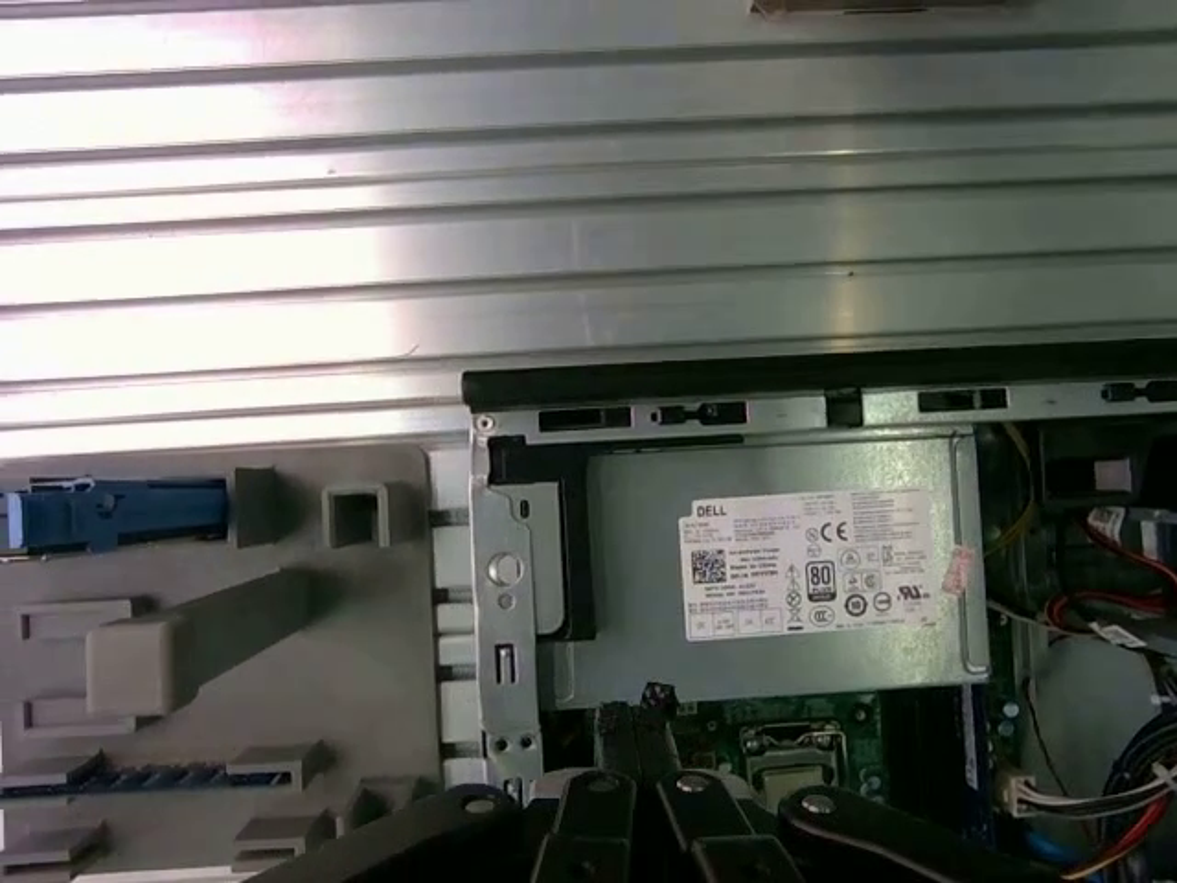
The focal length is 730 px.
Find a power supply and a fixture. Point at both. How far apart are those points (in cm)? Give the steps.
Power supply: pixel (773, 573), depth ~ 22.0 cm
Fixture: pixel (221, 624), depth ~ 27.0 cm
Difference across the image ~ 19.5 cm
Depth difference = 27.0 - 22.0 = 5.0 cm
Straight-line distance = sqrt(difference across the image**2 + depth difference**2) = sqrt(19.5**2 + 5.0**2) = 20.1 cm
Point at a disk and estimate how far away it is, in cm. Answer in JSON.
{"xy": [111, 516], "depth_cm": 24.8}
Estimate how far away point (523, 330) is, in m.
0.379
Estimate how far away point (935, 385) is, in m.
0.213
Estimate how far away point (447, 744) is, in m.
0.372
